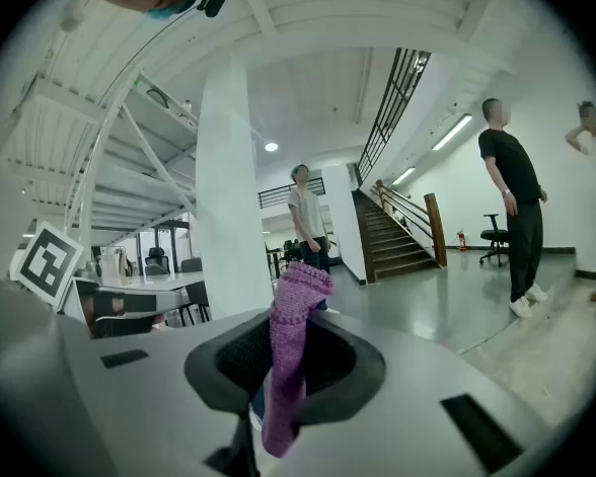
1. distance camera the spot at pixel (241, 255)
Approximately 56.5 cm.
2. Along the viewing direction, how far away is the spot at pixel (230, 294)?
Roughly 56.2 cm from the viewpoint.
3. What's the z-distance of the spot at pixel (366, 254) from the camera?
Maybe 218.1 cm.
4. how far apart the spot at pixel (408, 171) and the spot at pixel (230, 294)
Roughly 435.2 cm.
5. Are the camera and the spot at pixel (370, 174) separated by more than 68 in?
Yes
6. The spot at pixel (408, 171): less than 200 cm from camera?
No
